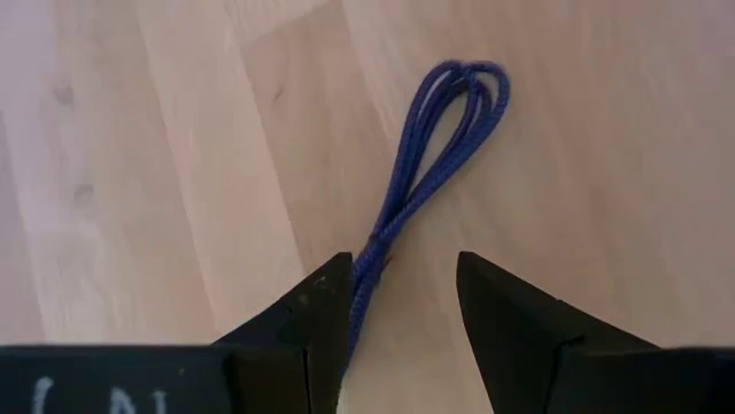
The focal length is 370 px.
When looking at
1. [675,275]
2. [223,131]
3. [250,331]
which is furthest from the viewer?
[223,131]

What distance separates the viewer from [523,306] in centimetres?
7.1

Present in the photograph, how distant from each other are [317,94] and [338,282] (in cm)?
9.2

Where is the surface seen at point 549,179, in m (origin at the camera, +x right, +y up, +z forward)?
(0.061, 0.010, 0.126)

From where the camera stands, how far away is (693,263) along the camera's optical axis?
0.373 ft

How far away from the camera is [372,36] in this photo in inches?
5.73

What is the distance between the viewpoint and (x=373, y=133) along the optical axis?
0.469ft

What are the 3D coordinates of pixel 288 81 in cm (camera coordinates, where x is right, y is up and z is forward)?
(-3.4, 5.3, 15.4)

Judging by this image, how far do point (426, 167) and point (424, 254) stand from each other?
0.031m

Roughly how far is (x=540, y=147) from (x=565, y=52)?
34 millimetres

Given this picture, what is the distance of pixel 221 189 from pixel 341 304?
0.324 ft

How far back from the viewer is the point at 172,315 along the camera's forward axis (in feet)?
0.529

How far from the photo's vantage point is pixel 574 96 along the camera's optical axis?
0.126 metres

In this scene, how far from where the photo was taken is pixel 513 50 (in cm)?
13.2

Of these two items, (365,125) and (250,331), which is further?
(365,125)

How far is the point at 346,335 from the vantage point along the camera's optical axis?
0.091m

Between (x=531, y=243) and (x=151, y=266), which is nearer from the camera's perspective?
(x=531, y=243)

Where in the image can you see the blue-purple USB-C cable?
[442,138]
